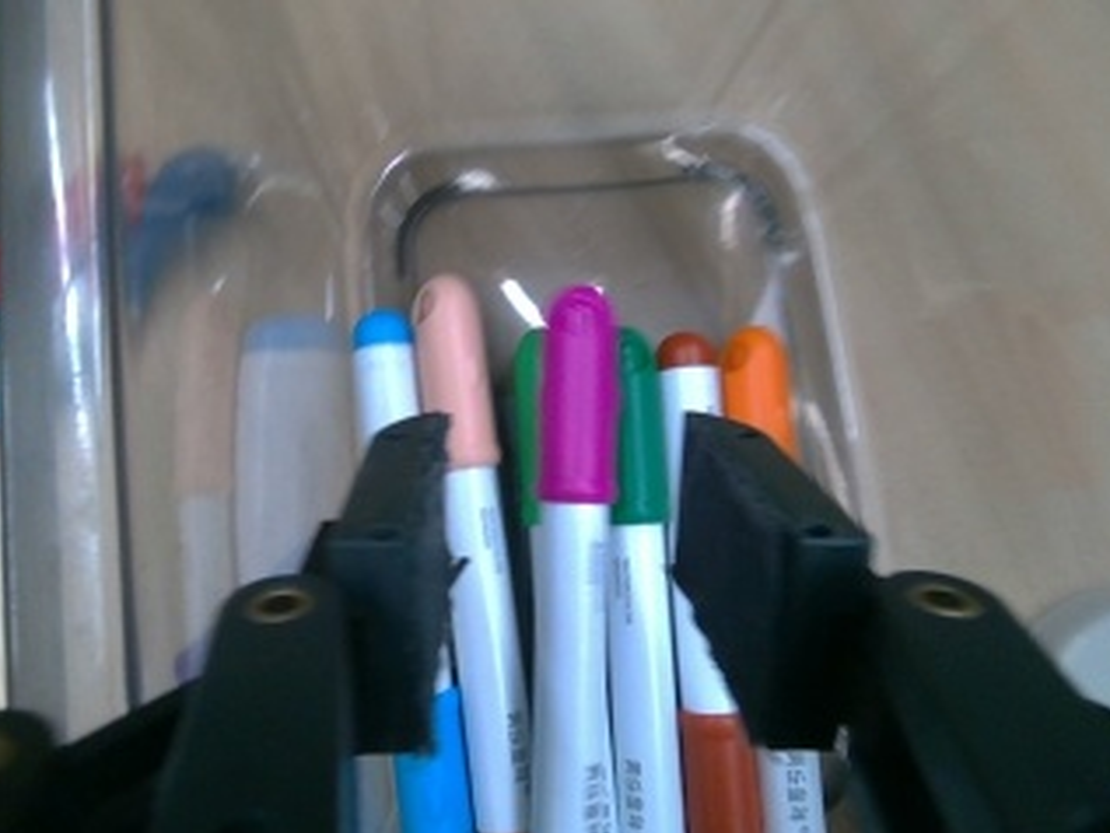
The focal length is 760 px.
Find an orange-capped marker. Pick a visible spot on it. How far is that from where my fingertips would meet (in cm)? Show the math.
Where the fingertips would meet: at (559, 479), depth: about 11.2 cm
Orange-capped marker: at (754, 372), depth: about 18.3 cm
Ahead = object depth - fingertip depth = 18.3 - 11.2 = 7.1 cm
Right of the fingertips: about 5.3 cm
Down from the fingertips: about -2.0 cm
Distance = sqrt(ahead^2 + right^2 + down^2) = sqrt(7.1^2 + 5.3^2 + (-2.0)^2) = 9.1 cm
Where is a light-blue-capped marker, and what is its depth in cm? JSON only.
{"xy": [383, 362], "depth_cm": 17.9}
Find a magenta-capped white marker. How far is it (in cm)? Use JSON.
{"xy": [572, 509], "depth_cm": 17.0}
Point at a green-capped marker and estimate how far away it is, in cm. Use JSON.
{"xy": [635, 474], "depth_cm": 17.6}
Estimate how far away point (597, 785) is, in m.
0.162
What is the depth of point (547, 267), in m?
0.202
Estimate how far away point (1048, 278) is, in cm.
21.3
